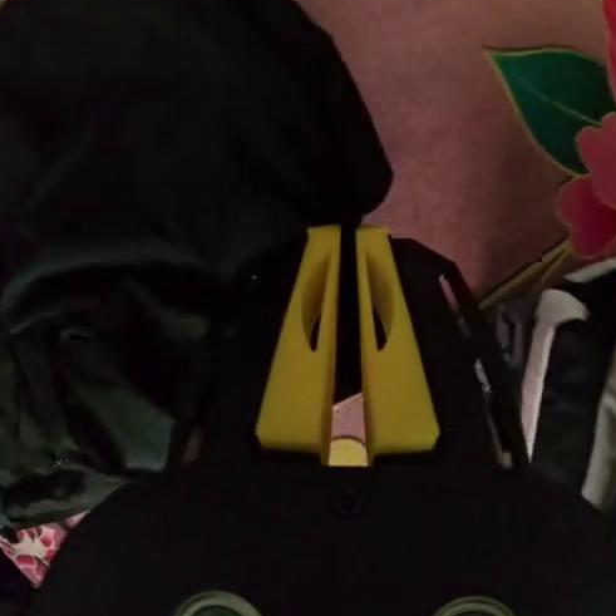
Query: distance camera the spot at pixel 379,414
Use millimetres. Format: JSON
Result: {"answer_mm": 68}
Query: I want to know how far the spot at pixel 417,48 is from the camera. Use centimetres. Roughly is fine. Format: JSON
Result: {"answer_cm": 23}
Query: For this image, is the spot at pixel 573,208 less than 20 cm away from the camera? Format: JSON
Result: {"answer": false}
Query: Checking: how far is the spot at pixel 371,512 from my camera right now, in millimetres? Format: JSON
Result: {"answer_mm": 50}
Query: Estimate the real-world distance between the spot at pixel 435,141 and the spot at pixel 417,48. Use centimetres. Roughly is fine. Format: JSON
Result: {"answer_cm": 9}
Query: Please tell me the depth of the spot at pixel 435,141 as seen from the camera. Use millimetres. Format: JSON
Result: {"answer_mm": 248}
